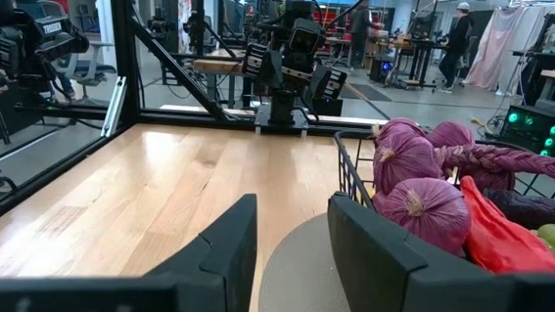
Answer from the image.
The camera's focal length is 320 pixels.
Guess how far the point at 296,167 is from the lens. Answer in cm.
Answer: 58.2 cm.
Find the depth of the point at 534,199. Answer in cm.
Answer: 25.7 cm.
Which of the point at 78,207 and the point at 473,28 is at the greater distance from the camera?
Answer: The point at 473,28.
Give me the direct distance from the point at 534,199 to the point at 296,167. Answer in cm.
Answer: 36.8 cm.
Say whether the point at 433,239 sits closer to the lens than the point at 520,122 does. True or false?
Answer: True.
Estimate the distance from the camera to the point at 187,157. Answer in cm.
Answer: 58.4 cm.
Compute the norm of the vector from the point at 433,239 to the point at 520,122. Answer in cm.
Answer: 398.1 cm.
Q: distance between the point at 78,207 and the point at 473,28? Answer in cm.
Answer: 634.1 cm.
